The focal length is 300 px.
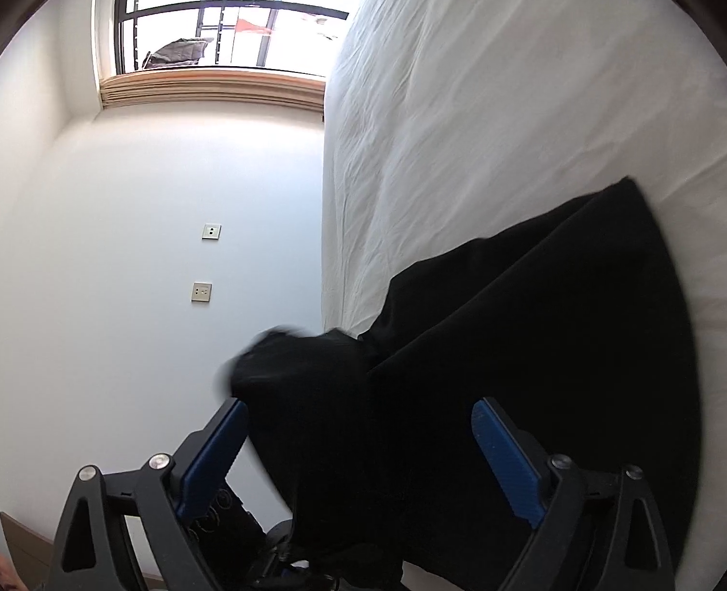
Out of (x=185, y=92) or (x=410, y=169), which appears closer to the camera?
(x=410, y=169)

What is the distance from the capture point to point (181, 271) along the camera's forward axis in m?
1.212

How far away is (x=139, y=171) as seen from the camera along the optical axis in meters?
1.265

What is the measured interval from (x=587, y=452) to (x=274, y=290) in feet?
4.525

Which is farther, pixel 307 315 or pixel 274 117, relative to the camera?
pixel 274 117

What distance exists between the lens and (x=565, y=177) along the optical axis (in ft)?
0.424

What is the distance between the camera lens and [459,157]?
0.725 feet

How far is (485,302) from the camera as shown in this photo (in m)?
0.143

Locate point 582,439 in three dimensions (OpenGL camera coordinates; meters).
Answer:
(0.104, -0.066, -0.100)

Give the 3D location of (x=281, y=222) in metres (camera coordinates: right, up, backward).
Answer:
(-0.433, 0.391, -1.520)

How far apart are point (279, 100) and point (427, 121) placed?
2.117m

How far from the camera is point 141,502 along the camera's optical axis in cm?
4.3

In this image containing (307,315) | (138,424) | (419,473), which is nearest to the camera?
(419,473)

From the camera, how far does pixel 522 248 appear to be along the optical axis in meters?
0.147

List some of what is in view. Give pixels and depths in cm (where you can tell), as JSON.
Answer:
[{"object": "bed", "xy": [503, 102], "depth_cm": 17.1}, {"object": "window", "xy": [224, 24]}, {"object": "black pants", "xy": [527, 329], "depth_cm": 12.7}]

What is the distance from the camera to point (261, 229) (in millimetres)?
1453

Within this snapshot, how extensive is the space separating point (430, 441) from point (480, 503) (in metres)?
0.057

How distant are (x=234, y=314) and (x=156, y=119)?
1565 mm
